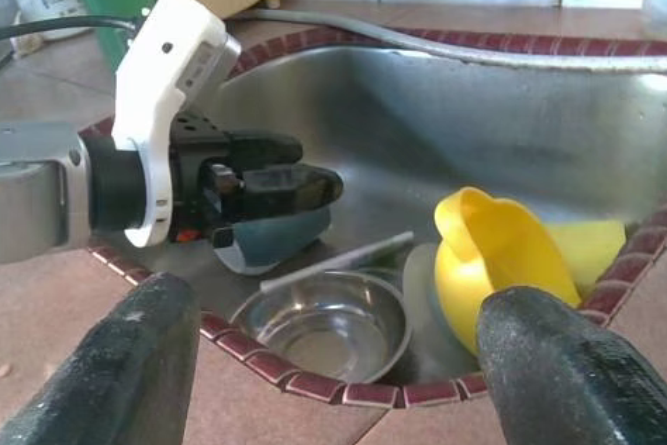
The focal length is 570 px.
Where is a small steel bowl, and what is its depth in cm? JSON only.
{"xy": [337, 323], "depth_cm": 44.7}
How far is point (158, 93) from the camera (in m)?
0.24
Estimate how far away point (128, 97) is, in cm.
24.8
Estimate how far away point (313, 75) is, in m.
0.56
